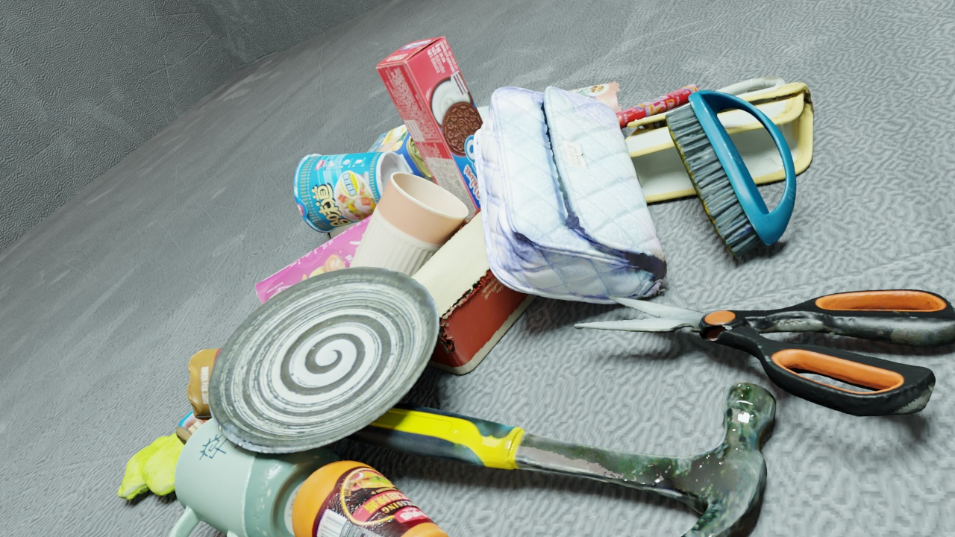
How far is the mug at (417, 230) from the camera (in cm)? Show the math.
Edge pixels: (431, 181), (388, 269)
True size ≈ 9.7 cm
Apparent size = sqrt((431 - 388)^2 + (269 - 181)^2) = 98 px
Focal length ≈ 680 px
Distance from the camera = focal length * true size / apparent size = 680 * 9.7 / 98 = 67.3 cm
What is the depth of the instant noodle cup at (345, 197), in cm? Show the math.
Edge pixels: (293, 177), (412, 172)
True size ≈ 14.1 cm
Apparent size = sqrt((412 - 293)^2 + (177 - 172)^2) = 119 px
Distance from the camera = focal length * true size / apparent size = 680 * 14.1 / 119 = 80.6 cm
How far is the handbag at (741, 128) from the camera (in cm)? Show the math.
Edge pixels: (628, 152), (814, 115)
True size ≈ 18.0 cm
Apparent size = sqrt((814 - 628)^2 + (152 - 115)^2) = 190 px
Distance from the camera = focal length * true size / apparent size = 680 * 18.0 / 190 = 64.4 cm
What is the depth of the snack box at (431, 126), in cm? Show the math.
Edge pixels: (398, 49), (478, 208)
True size ≈ 18.3 cm
Apparent size = sqrt((478 - 398)^2 + (208 - 49)^2) = 178 px
Distance from the camera = focal length * true size / apparent size = 680 * 18.3 / 178 = 69.9 cm
